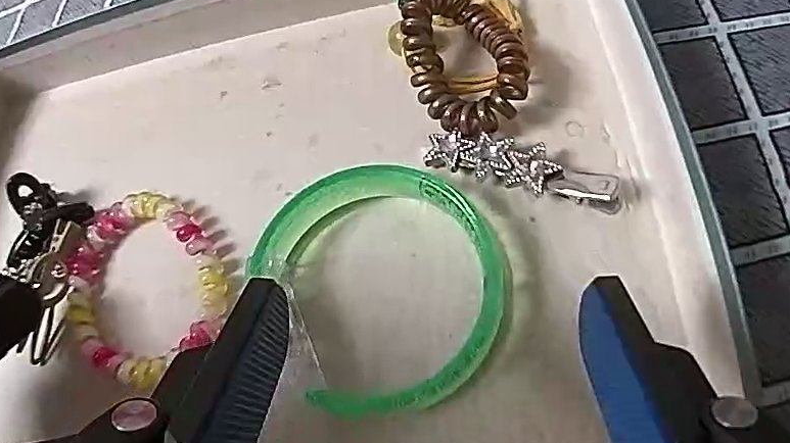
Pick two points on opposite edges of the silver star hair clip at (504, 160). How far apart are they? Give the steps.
Real span ≈ 6.2 cm
Opposite edges: (429, 139), (619, 192)
Span in pixels = sqrt((619 - 429)^2 + (192 - 139)^2) = 197 px
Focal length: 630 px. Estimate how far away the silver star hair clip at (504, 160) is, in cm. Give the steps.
Distance from the camera = focal length * real span / span in pixels = 630 * 6.2 / 197 = 19.8 cm
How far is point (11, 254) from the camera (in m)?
0.199
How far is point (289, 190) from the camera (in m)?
0.207
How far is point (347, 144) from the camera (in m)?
0.213
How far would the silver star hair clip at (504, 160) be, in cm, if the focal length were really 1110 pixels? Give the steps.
Distance from the camera = focal length * real span / span in pixels = 1110 * 6.2 / 197 = 34.9 cm
